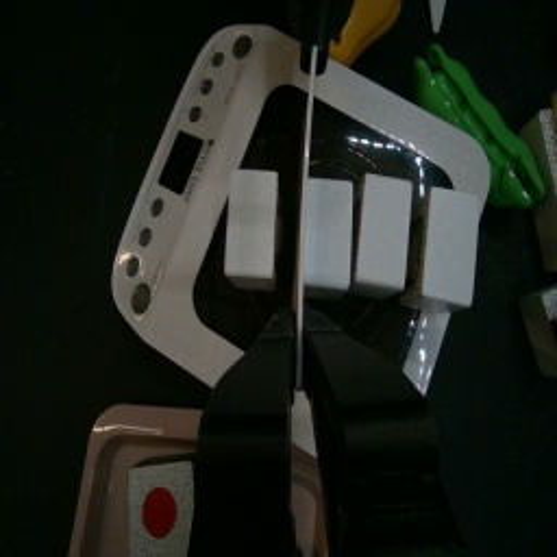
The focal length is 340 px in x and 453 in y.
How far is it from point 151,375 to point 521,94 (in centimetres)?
27.0

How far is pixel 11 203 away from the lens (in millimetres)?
228

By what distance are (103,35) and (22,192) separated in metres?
0.100

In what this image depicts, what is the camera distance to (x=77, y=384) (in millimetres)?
213

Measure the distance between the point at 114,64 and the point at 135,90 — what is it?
24 millimetres

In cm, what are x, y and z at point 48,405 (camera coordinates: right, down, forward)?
(-14.5, 6.1, 21.2)

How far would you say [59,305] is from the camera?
0.720ft

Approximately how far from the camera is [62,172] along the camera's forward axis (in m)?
0.231

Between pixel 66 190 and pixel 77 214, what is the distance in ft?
0.051

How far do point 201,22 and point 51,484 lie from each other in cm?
24.7

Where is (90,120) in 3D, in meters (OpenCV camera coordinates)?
(-0.132, -0.081, 0.236)

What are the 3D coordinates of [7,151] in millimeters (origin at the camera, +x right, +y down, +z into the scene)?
(-188, -65, 233)

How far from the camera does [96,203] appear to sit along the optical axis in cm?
22.7

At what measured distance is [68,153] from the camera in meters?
0.233

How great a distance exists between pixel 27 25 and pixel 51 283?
5.76 inches

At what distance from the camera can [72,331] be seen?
21.7 centimetres

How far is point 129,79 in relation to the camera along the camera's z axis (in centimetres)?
23.8

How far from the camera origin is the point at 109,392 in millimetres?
211
